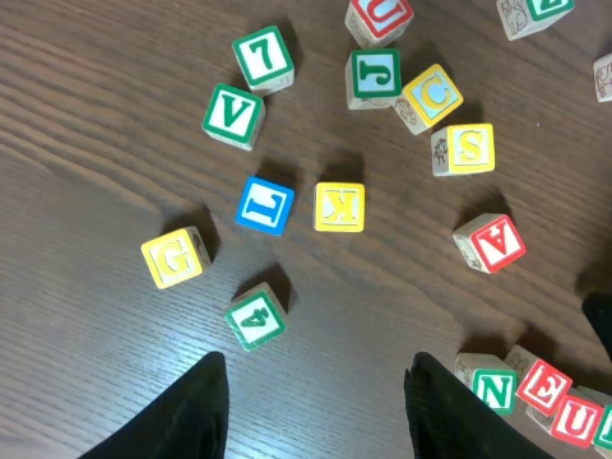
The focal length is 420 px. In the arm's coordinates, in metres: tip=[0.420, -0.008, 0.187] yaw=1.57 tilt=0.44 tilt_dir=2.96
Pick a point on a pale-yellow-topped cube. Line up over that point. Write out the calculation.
Pale-yellow-topped cube: pixel (176, 255)
Going straight down, the gripper lands at: (289, 270)
Error right in the image ≈ -0.070 m
Error up in the image ≈ 0.014 m
Image right, in the arm's axes = (cos(yaw), sin(yaw)) = (cos(1.57), sin(1.57)) = (0.001, 1.000)
Image up, in the arm's axes = (-sin(yaw), cos(yaw)) = (-1.000, 0.001)
Move = error right × image right + error up × image up = -0.070 × (0.001, 1.000) + 0.014 × (-1.000, 0.001) = (-0.014, -0.070) m
New position = tip + move = (0.420, -0.008) + (-0.014, -0.070) = (0.406, -0.078) m
Distance to move = √((-0.014)² + (-0.070)²) = 0.071 m
Lined up before the move (within 0.02 m)? 0.071 ≥ 0.02, so no
